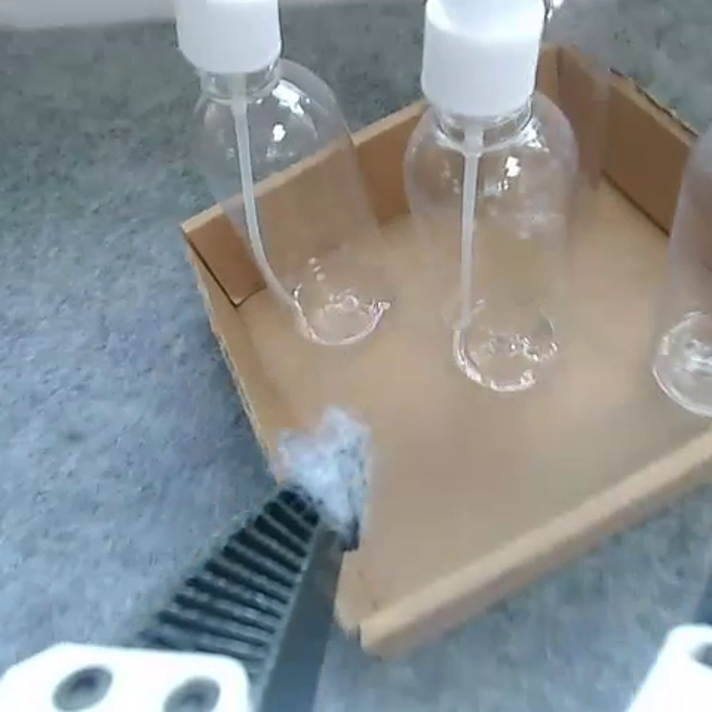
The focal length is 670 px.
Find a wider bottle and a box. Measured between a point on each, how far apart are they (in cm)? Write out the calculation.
Wider bottle: pixel (269, 117), depth ≈ 16.7 cm
Box: pixel (496, 488), depth ≈ 19.8 cm
Offset across the image ≈ 11.6 cm
Depth offset = 19.8 - 16.7 = 3.1 cm
Distance = √(offset across the image² + depth offset²) = √(11.6² + 3.1²) = 12.0 cm
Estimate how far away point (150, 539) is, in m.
0.216
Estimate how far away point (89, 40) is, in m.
0.385
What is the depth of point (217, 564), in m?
0.092
